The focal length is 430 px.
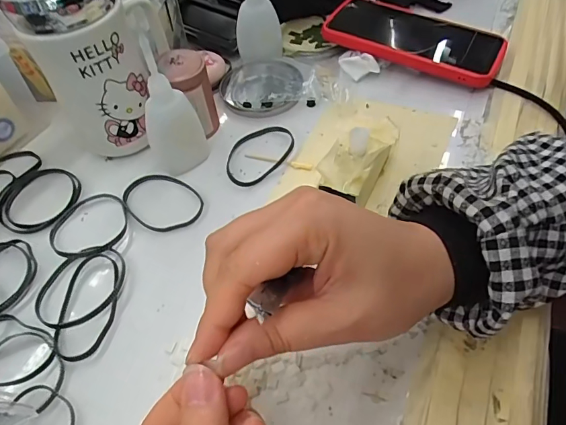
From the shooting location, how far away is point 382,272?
0.590 feet

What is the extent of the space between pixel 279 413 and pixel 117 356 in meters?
0.106

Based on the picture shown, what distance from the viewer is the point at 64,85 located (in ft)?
1.050

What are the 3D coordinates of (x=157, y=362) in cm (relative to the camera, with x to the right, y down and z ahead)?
(-7.6, 9.1, 26.0)

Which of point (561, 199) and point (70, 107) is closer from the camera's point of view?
point (561, 199)

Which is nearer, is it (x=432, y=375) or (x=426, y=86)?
(x=432, y=375)

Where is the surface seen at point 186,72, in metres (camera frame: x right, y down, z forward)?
(-0.076, -0.110, 0.337)

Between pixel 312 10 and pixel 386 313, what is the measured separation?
0.397m

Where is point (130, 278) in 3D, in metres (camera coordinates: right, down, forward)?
(-0.106, 0.046, 0.297)

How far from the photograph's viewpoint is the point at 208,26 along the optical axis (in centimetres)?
49.8

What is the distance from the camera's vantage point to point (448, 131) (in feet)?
1.190

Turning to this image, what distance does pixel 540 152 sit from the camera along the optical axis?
0.849ft

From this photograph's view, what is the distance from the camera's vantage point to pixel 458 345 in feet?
0.822

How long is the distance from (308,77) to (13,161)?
0.900 ft

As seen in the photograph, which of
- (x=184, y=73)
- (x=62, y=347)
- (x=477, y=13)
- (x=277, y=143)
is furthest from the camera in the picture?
(x=477, y=13)

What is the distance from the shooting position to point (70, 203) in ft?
1.118

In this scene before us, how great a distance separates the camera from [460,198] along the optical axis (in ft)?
0.668

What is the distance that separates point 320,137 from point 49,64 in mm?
214

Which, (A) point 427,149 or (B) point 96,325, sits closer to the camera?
(B) point 96,325

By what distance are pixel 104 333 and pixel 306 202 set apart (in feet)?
0.571

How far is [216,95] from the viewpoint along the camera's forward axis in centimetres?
41.8

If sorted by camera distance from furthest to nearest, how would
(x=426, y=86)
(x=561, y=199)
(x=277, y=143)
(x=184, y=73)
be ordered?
1. (x=426, y=86)
2. (x=277, y=143)
3. (x=184, y=73)
4. (x=561, y=199)

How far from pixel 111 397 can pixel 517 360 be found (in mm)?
232
